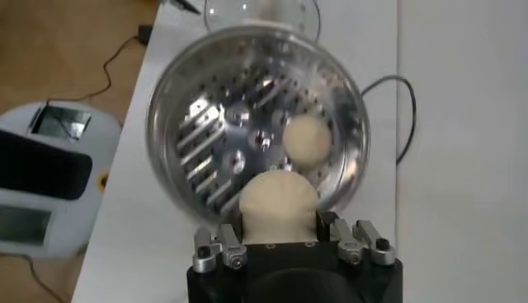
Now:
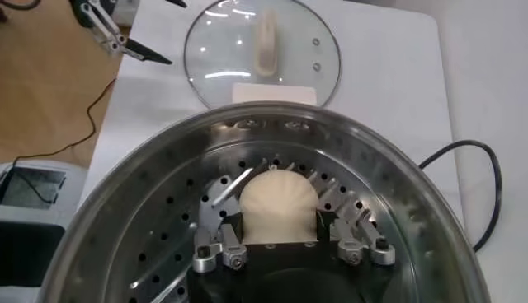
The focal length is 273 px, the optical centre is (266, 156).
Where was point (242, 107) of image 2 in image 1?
[250, 31]
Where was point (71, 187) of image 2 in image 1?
[95, 125]
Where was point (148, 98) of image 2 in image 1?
[178, 40]
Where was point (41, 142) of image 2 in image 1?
[63, 90]
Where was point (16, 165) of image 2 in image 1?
[49, 103]
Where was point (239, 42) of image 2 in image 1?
[246, 5]
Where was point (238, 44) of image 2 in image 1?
[245, 6]
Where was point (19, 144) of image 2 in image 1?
[44, 91]
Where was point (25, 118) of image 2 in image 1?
[48, 69]
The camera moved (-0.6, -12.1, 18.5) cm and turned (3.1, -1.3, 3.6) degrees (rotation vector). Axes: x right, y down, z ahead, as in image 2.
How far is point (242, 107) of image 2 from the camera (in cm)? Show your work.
Match in image 1: (250, 31)
Lens distortion: small
Without the rotation = (250, 31) rotated by (-3.1, 1.3, -3.6) degrees = (249, 50)
Disparity in y = 50 - 107 = -57 px
Pixels from centre = 50 - 156 = -106 px
Depth = (focal length * move down - pixels from centre * move ahead) / disparity = (273 * (-12.1) - (-106) * 18.5) / (-57) = (-3303.3 - (-1961)) / (-57) = -1342.3 / (-57) = 23.5 cm
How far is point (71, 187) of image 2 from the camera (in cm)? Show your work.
Match in image 1: (95, 125)
Lens distortion: small
Without the rotation = (95, 125) rotated by (-3.1, 1.3, -3.6) degrees = (103, 151)
Disparity in y = 151 - 187 = -36 px
Pixels from centre = 151 - 156 = -5 px
Depth = (focal length * move down - pixels from centre * move ahead) / disparity = (273 * (-12.1) - (-5) * 18.5) / (-36) = (-3303.3 - (-92.5)) / (-36) = -3210.8 / (-36) = 89.2 cm
